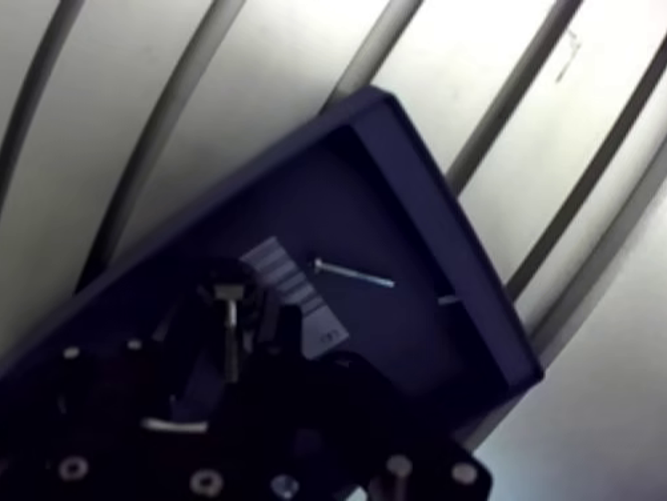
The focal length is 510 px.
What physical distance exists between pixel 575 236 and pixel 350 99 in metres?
0.114

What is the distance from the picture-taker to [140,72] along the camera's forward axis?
15.4 centimetres

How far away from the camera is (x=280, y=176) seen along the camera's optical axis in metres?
0.167

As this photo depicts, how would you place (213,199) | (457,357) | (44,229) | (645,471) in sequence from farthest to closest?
(645,471) > (457,357) > (44,229) > (213,199)

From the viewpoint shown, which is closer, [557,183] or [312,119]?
[312,119]

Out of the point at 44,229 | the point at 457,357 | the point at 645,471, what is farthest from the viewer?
the point at 645,471

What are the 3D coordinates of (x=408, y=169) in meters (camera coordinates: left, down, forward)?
(-0.022, -0.024, 0.148)

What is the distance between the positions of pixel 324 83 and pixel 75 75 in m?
0.086

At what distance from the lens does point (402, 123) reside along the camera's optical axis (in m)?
0.141

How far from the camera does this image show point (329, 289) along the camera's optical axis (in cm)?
18.5

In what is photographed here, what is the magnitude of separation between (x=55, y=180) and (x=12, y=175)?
0.019 metres

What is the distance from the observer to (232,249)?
17.5cm

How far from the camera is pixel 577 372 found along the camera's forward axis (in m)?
0.207

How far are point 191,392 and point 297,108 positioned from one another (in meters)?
0.119

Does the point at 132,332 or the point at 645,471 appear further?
the point at 645,471

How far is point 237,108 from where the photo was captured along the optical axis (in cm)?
16.3

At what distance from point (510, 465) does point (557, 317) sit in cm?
8.1

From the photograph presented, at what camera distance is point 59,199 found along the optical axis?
0.167m

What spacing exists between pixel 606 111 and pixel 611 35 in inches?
1.21

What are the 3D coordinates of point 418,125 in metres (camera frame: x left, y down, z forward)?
(-0.029, -0.043, 0.171)

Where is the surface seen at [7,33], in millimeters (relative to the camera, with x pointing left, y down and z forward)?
(114, -77, 141)

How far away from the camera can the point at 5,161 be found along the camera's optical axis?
164 mm

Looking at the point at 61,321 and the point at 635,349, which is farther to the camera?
the point at 635,349
